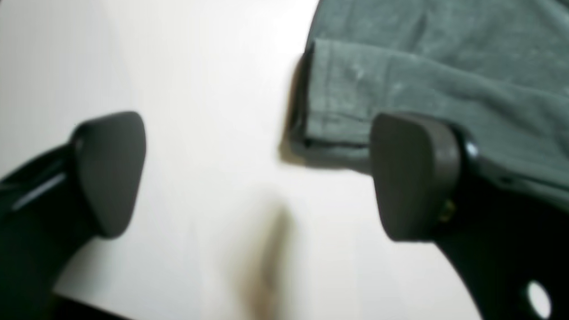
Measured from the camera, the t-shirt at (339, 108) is 0.16 metres away.
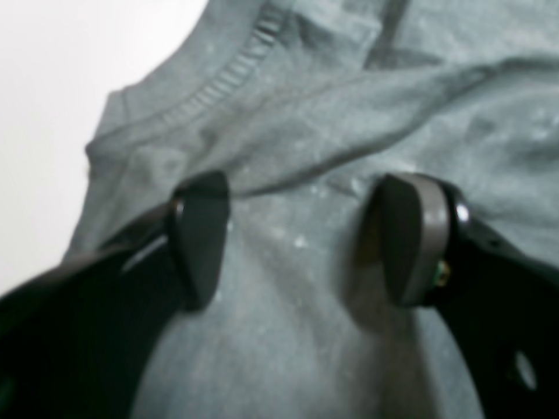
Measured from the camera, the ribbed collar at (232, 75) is 0.11 metres away.
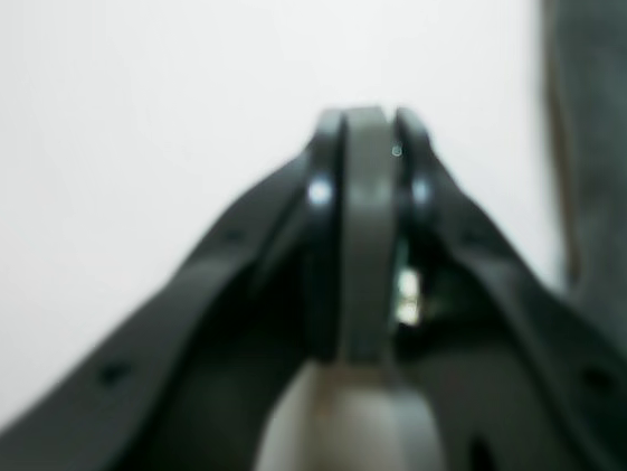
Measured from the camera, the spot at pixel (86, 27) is 0.11 metres away.
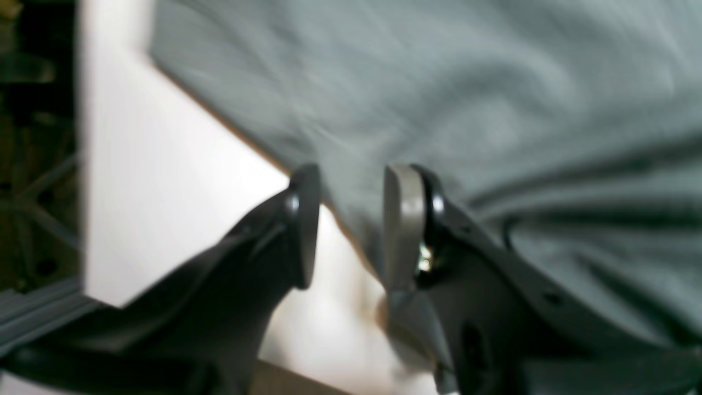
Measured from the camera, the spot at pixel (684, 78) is 0.15 metres away.
